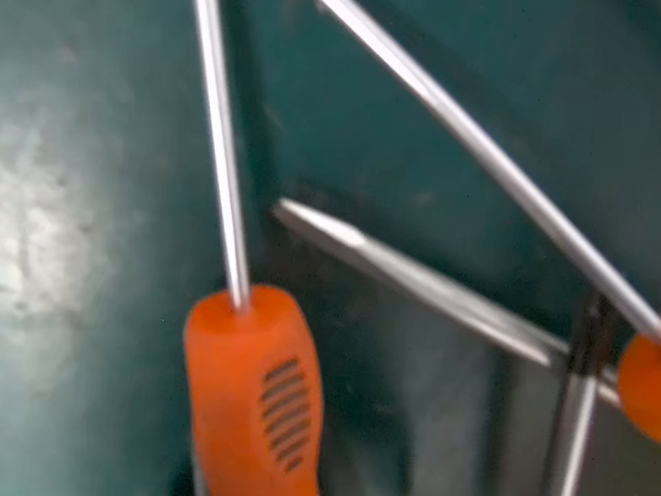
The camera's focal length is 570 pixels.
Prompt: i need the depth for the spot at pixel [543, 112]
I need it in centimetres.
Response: 9.0 centimetres.

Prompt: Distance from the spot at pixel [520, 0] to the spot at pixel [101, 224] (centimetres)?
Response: approx 6.7 centimetres

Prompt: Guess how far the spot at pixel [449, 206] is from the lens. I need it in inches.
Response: 3.6 inches from the camera.

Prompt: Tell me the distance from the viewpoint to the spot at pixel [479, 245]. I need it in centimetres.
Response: 9.6 centimetres, roughly.

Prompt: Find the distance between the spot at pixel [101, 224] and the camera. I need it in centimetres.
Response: That's 8.1 centimetres.

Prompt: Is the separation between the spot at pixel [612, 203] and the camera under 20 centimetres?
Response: Yes

